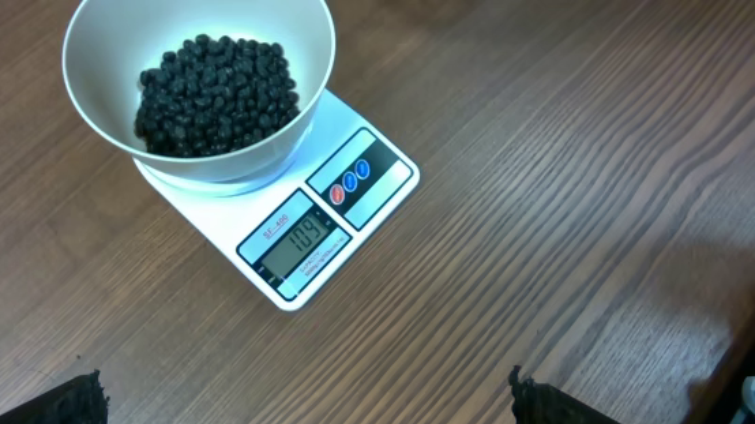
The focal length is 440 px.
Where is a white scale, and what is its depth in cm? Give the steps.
Pixel: (286, 218)
Edges: (211, 241), (344, 104)
Span in the image = sqrt((344 - 211)^2 + (241 - 104)^2) = 191 px
Actual span ≈ 15.0 cm
Distance from the camera = focal length * actual span / span in the image = 440 * 15.0 / 191 = 34.6 cm
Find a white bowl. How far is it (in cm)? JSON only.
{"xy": [123, 32], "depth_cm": 30.7}
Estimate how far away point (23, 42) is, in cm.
39.3
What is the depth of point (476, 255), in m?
0.343
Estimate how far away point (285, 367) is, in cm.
31.5
